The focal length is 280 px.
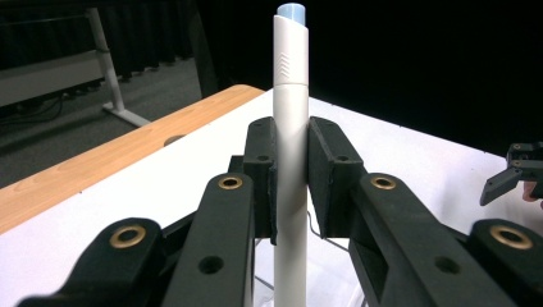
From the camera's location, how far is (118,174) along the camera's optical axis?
1.134 ft

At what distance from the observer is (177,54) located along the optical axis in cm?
249.8

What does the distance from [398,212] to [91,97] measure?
2.285m

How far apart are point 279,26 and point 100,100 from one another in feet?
7.152

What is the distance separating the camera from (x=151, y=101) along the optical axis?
185.3cm

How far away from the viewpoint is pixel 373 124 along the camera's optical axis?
0.468m

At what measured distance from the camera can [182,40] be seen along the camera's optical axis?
8.144ft

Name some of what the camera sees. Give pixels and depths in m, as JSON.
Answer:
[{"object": "pen", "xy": [291, 96], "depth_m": 0.094}]

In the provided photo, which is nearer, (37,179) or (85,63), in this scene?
(37,179)

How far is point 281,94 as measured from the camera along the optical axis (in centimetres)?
9.4

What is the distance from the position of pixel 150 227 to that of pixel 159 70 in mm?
2580

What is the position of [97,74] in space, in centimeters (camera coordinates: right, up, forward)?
(-97.8, 44.5, 156.3)

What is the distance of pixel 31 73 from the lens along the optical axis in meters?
1.307

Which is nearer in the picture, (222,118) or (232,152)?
(232,152)

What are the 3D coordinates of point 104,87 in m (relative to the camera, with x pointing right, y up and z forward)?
(-1.247, 0.493, 2.071)

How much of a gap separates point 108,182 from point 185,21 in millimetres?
2427

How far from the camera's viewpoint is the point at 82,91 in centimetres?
193.3
